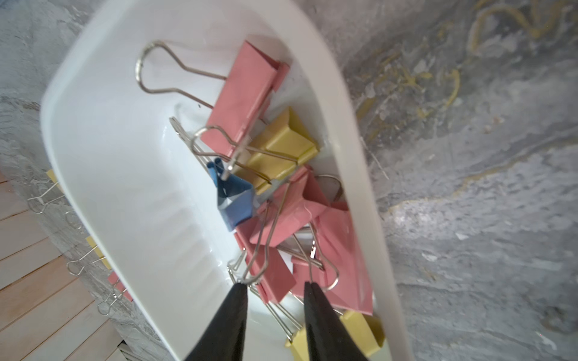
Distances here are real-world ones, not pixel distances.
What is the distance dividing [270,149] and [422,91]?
0.072 metres

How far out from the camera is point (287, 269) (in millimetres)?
134

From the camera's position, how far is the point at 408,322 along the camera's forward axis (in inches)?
5.36

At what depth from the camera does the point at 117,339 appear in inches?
20.56

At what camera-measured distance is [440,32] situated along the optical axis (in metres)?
0.078

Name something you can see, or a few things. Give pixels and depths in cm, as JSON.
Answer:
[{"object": "storage box", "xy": [110, 140], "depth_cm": 12.0}, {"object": "pink clip", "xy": [297, 203], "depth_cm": 10.9}]

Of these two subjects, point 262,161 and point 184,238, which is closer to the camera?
point 262,161

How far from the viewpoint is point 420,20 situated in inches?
3.11

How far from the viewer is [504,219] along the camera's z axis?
0.305ft

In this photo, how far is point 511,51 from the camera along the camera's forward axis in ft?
0.239

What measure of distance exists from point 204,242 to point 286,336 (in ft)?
0.363

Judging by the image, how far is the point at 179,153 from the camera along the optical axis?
0.513 ft

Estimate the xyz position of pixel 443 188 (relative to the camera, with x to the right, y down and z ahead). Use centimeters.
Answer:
(8.1, 0.5, 9.8)

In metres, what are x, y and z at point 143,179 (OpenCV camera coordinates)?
(-0.094, 0.001, 0.142)

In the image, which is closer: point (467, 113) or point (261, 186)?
point (467, 113)

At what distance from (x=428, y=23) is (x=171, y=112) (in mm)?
148

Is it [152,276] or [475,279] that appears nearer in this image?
[475,279]

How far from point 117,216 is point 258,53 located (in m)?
0.128
